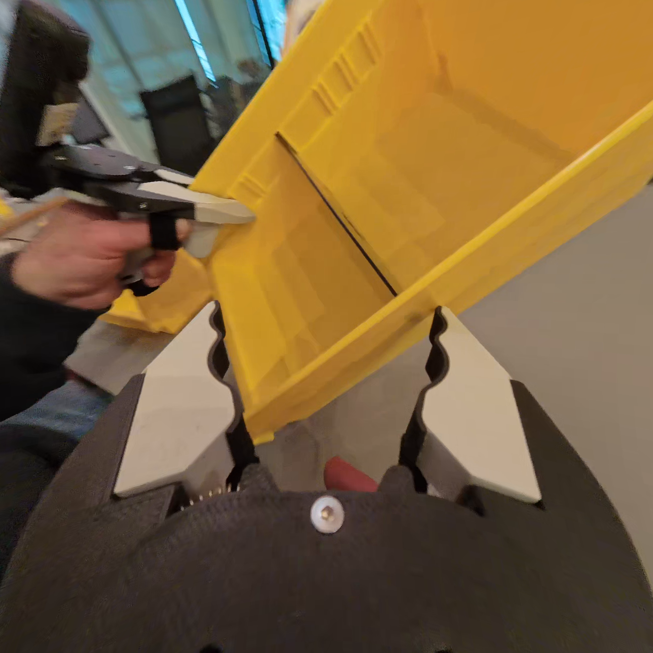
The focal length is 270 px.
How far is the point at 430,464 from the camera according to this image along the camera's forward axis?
0.069m

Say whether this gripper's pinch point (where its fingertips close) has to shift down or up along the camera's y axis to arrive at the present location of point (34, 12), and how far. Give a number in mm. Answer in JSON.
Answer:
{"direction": "up", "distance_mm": 162}

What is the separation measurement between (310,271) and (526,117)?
0.620 ft

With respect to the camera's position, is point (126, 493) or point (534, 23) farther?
point (534, 23)

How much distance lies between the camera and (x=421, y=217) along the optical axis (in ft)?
0.700

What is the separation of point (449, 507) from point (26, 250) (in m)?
0.310

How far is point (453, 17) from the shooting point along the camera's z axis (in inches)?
7.37

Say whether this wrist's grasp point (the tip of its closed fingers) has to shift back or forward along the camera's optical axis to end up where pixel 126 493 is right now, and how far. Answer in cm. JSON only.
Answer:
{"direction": "back", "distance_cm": 9.6}

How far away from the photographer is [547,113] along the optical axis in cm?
17.0

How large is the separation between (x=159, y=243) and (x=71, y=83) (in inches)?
4.34

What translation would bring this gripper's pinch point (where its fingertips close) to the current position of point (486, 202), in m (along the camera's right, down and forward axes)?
(0.111, -0.071, 0.038)

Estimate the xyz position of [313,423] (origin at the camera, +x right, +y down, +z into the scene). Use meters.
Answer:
(-0.013, 0.097, 0.273)

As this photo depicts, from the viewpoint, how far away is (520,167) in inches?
7.22

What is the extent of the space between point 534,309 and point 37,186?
462 millimetres

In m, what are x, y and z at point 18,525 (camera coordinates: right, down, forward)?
(-0.198, 0.128, 0.176)

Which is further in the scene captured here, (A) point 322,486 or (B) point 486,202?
(A) point 322,486

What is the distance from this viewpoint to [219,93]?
487.6 cm

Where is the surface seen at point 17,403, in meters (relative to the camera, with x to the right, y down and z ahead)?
(-0.273, 0.068, 0.242)

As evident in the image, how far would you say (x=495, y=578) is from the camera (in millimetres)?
43

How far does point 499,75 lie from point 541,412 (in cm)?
22.6

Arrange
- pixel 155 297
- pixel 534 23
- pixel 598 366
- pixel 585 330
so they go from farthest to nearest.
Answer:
pixel 155 297 → pixel 585 330 → pixel 598 366 → pixel 534 23

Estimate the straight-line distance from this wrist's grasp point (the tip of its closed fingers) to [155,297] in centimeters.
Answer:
33.5

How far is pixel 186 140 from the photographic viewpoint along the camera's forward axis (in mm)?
1319

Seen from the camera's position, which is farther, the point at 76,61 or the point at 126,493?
the point at 76,61

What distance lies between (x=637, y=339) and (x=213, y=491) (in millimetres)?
363

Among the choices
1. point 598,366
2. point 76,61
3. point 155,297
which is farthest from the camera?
point 155,297

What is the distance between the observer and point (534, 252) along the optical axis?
14.5cm
